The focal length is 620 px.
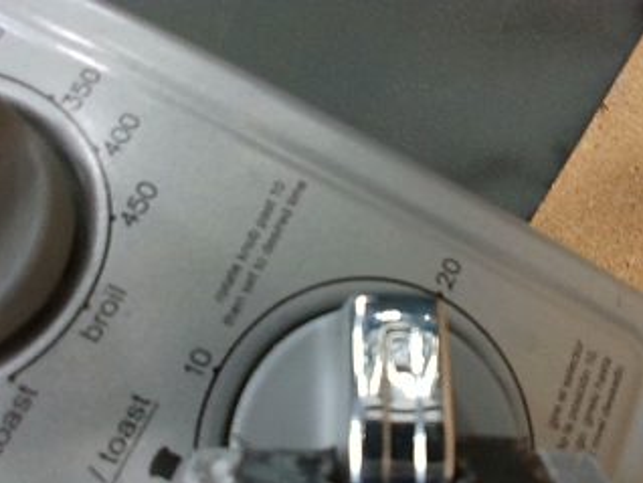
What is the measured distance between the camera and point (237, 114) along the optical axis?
8.4cm

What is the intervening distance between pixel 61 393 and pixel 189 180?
0.030 metres

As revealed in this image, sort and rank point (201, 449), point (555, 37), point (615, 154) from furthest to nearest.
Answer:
point (555, 37) > point (615, 154) > point (201, 449)

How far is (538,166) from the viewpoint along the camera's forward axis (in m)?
0.353

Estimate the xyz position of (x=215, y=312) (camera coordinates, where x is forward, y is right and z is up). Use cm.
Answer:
(7.7, -1.3, -0.9)

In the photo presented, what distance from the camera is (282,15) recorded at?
358mm

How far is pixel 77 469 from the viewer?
0.071 metres

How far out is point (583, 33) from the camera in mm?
345

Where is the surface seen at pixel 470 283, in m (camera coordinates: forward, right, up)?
(0.084, 0.020, -0.006)

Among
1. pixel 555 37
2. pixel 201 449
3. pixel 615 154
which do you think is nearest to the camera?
pixel 201 449

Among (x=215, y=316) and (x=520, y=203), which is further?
(x=520, y=203)

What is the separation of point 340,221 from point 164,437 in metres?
0.035

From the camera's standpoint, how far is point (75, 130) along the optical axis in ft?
0.263

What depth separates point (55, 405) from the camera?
0.072 m

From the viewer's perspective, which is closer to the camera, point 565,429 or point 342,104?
point 565,429

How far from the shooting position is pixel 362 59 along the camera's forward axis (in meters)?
0.356

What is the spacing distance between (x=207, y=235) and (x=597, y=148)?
28.4cm

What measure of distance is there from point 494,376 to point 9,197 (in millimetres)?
63

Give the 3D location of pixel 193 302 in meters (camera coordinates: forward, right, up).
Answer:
(0.077, -0.016, -0.008)

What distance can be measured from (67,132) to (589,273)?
7.4 cm

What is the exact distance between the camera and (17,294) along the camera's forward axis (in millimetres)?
71

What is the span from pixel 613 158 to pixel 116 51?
0.269m

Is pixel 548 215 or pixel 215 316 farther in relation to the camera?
pixel 548 215
